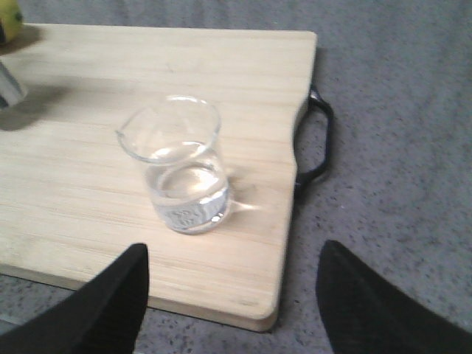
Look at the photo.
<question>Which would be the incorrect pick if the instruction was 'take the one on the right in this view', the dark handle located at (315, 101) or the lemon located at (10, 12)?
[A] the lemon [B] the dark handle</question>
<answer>A</answer>
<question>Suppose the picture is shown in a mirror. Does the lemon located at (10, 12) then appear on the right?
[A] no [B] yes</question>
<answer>B</answer>
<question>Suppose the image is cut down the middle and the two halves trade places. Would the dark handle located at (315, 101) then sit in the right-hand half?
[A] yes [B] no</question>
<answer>B</answer>
